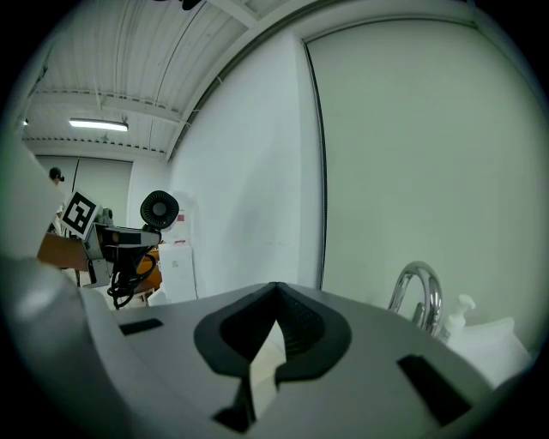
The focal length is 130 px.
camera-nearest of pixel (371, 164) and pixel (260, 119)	Pixel (371, 164)
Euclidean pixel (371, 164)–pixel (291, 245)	41.6 cm
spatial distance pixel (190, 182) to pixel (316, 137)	133.5 cm
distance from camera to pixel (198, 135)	122.7 cm
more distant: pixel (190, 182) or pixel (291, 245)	Pixel (190, 182)
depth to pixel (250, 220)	54.4 cm
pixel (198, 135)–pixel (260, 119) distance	120.9 cm
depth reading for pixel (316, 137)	47.2 cm
